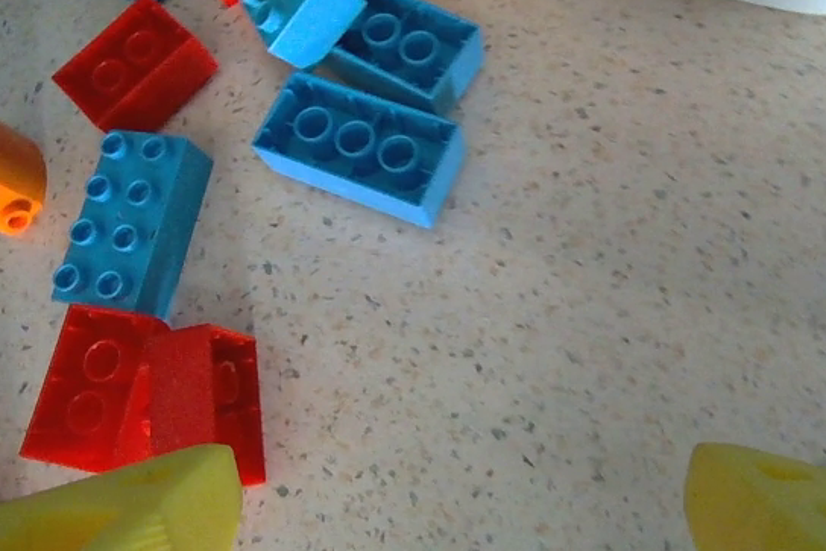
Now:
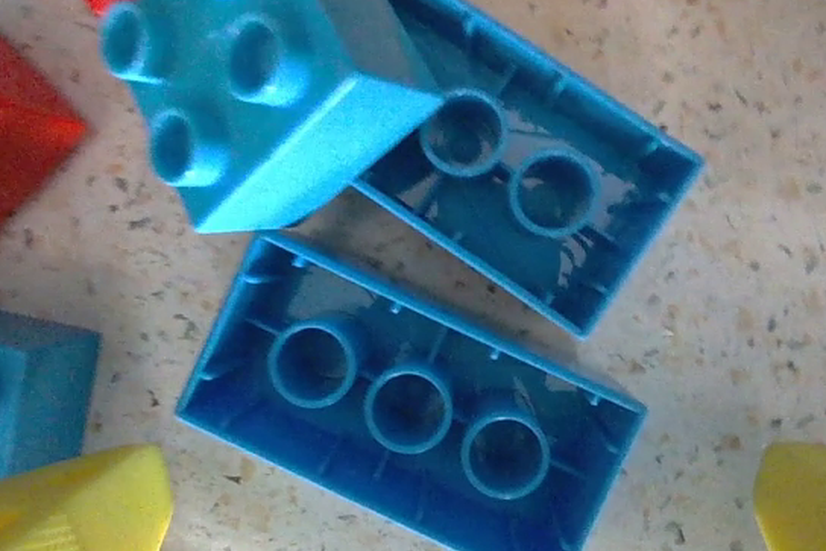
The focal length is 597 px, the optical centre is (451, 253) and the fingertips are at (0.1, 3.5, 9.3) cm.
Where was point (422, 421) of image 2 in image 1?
[362, 142]
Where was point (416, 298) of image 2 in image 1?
[359, 90]
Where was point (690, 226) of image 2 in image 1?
[504, 87]
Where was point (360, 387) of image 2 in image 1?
[334, 131]
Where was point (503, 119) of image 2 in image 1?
[396, 20]
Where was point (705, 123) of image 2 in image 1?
[508, 42]
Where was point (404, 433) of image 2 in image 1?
[353, 147]
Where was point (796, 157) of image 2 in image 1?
[554, 52]
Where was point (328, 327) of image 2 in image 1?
[321, 108]
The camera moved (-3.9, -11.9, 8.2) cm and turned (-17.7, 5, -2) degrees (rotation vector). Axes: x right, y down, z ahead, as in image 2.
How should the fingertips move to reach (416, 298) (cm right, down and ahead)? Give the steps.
In image 1: (359, 90)
Lens distortion: small
Without the rotation = (359, 90) rotated by (17.7, -5, 2) degrees = (296, -145)
Parallax in y = -145 − 298 = -443 px
Pixels from centre = -145 − 253 = -398 px
Depth = (focal length × move down − pixels from centre × move ahead) ÷ parallax = (597 × (-11.9) − (-398) × 8.2) ÷ (-443) = (-7104.3 − (-3263.6)) ÷ (-443) = -3840.7 ÷ (-443) = 8.7 cm
Right of the camera = (x − centre x) × depth ÷ focal length = (416 − 451) × 8.7 ÷ 597 = -0.5 cm
Down from the camera = (y − centre y) × depth ÷ focal length = (298 − 253) × 8.7 ÷ 597 = 0.7 cm
From the fingertips = (right, down, depth) − fingertips = (-0.5, 0.7, 8.7) − (0.1, 3.5, 9.3) = (-0.6, -2.8, -0.6) cm
Between the fingers? no
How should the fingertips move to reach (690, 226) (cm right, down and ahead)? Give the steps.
In image 1: (504, 87)
Lens distortion: small
Without the rotation = (504, 87) rotated by (17.7, -5, 2) degrees = (466, -135)
Parallax in y = -135 − 226 = -361 px
Pixels from centre = -135 − 253 = -388 px
Depth = (focal length × move down − pixels from centre × move ahead) ÷ parallax = (597 × (-11.9) − (-388) × 8.2) ÷ (-361) = (-7104.3 − (-3181.6)) ÷ (-361) = -3922.7 ÷ (-361) = 10.9 cm
Right of the camera = (x − centre x) × depth ÷ focal length = (690 − 451) × 10.9 ÷ 597 = 4.4 cm
Down from the camera = (y − centre y) × depth ÷ focal length = (226 − 253) × 10.9 ÷ 597 = -0.5 cm
From the fingertips = (right, down, depth) − fingertips = (4.4, -0.5, 10.9) − (0.1, 3.5, 9.3) = (4.3, -4.0, 1.6) cm
Between the fingers? no
